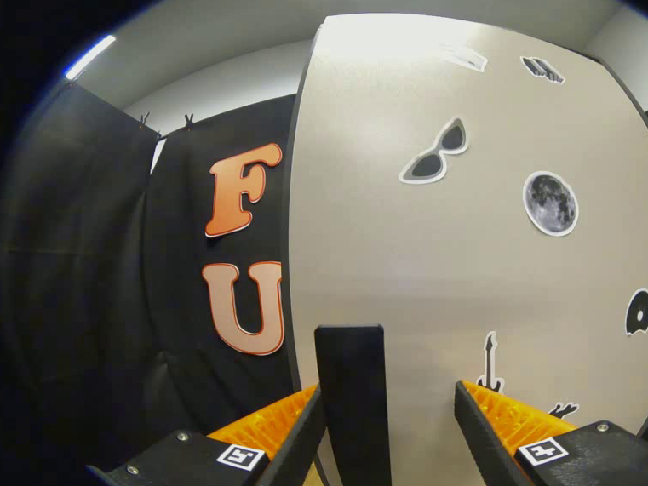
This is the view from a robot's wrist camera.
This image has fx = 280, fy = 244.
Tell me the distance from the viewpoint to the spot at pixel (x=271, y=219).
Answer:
Approximately 81.8 cm.
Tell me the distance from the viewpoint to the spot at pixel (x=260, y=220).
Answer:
Approximately 83.0 cm.
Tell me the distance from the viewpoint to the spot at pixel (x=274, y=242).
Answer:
Approximately 80.2 cm.
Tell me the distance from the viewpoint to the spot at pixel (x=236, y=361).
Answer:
Approximately 81.7 cm.
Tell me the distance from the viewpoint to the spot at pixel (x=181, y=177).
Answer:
Approximately 99.8 cm.
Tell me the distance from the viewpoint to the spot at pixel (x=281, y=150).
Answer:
Approximately 85.5 cm.
